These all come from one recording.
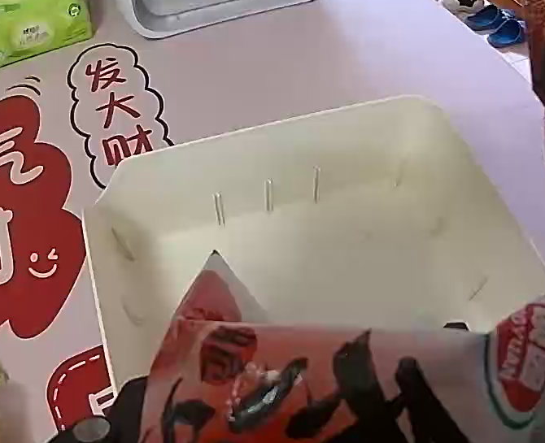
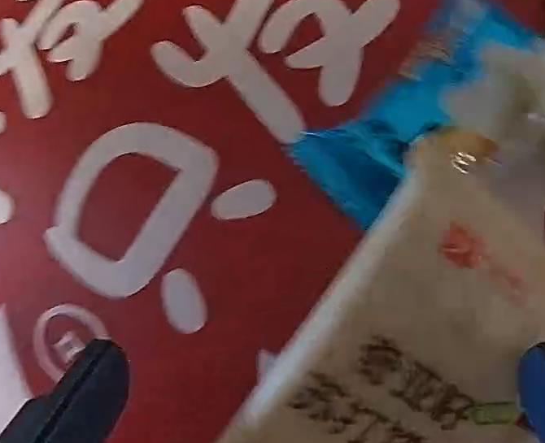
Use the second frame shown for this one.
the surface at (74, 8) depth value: 19.2 centimetres
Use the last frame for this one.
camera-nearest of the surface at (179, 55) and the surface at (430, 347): the surface at (430, 347)
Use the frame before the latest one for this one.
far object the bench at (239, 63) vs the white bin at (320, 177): the bench
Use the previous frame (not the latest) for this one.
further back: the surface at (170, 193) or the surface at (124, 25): the surface at (124, 25)
